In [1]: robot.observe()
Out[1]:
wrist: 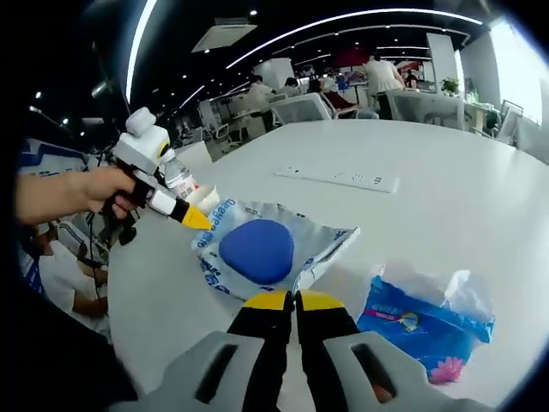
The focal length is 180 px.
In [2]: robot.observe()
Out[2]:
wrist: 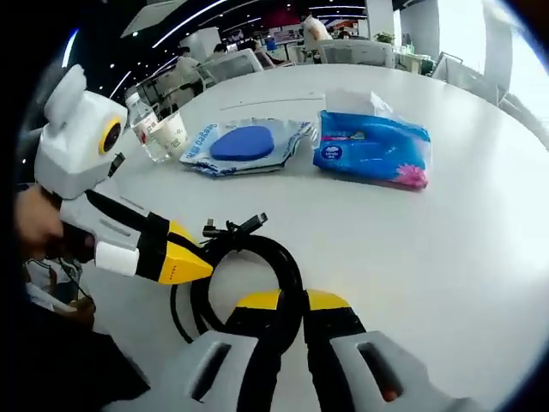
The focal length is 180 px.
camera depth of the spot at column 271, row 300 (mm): 94
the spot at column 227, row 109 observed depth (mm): 444
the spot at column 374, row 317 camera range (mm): 115
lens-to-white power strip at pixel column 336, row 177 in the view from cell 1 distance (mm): 387
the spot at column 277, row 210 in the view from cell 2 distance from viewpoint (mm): 194
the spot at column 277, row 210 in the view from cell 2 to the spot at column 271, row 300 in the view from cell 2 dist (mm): 112
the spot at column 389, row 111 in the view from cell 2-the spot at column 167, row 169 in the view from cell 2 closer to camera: spot at column 389, row 111 in the view from cell 2
